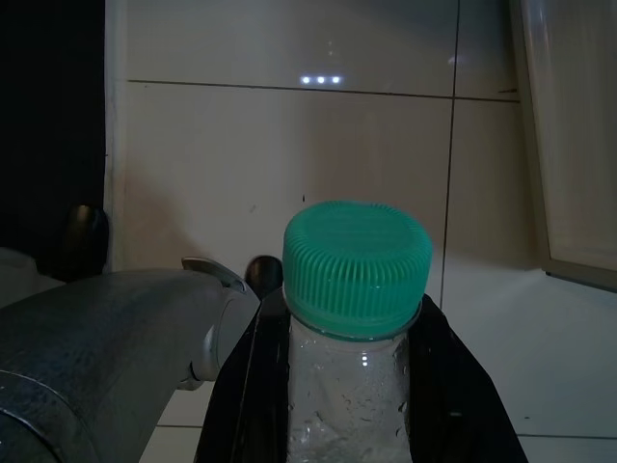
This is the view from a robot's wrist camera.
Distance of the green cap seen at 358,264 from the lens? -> 6.6 centimetres from the camera.
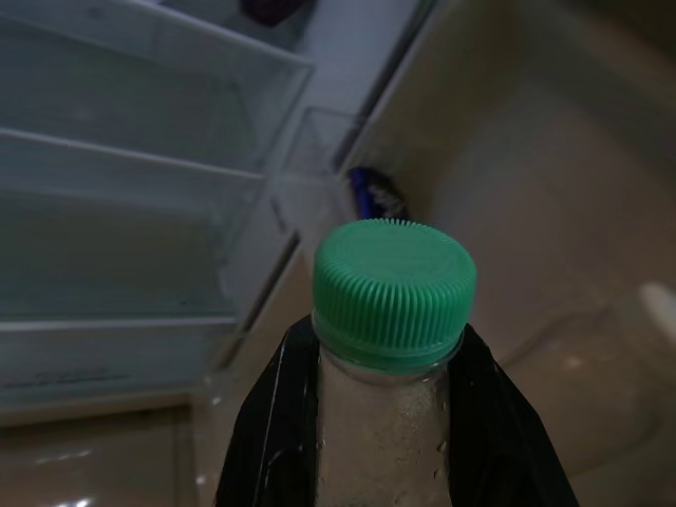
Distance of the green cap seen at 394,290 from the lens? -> 6.6 centimetres from the camera.
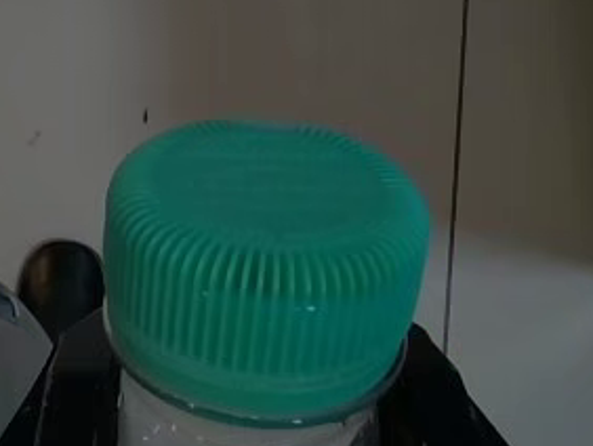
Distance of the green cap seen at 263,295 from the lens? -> 6.6 centimetres from the camera.
